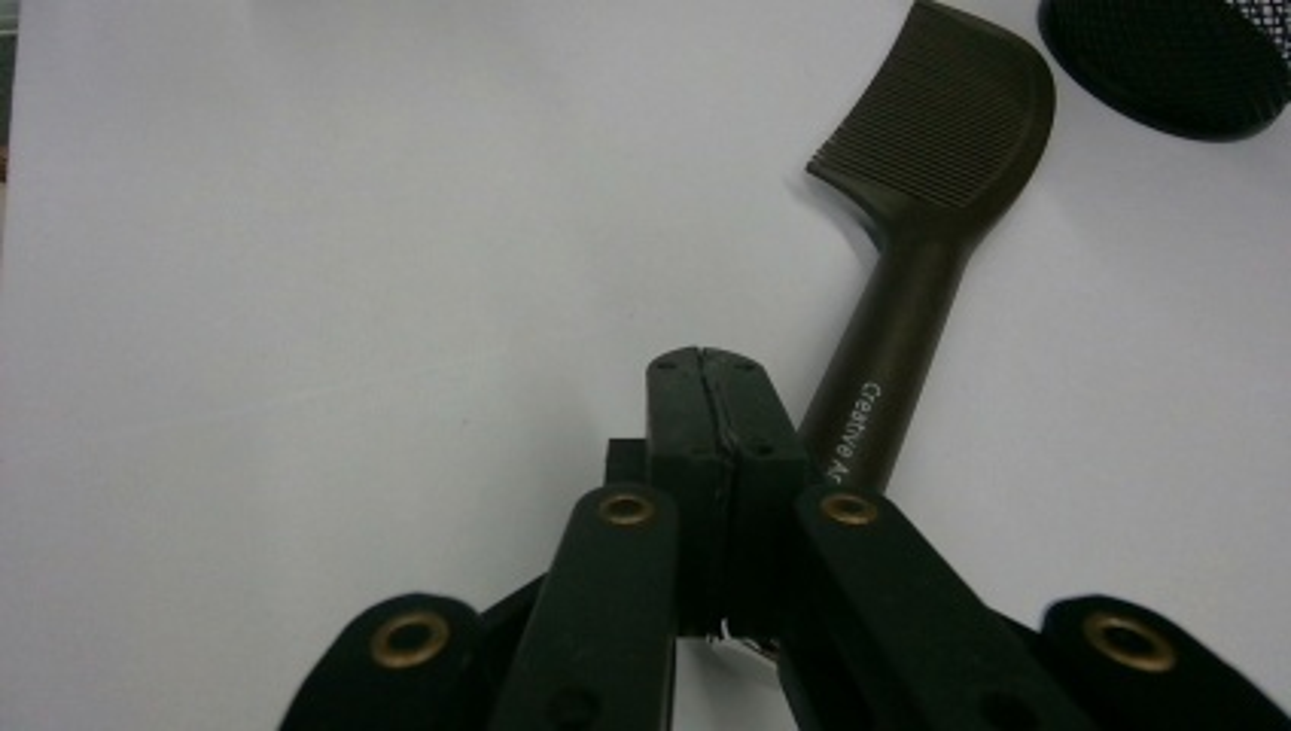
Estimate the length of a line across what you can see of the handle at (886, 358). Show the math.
Physical size ≈ 1.8 cm
Edge pixels: (841, 342), (927, 374)
Apparent size = √((927 - 841)² + (374 - 342)²) = 92 px
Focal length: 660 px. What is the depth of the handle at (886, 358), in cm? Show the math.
Depth = focal length · physical size / apparent size = 660 · 1.8 / 92 = 12.9 cm
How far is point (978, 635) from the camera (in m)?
0.053
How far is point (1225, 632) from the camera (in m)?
0.131
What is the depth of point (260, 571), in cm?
11.4
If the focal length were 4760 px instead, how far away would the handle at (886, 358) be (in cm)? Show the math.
Depth = focal length · physical size / apparent size = 4760 · 1.8 / 92 = 93.1 cm
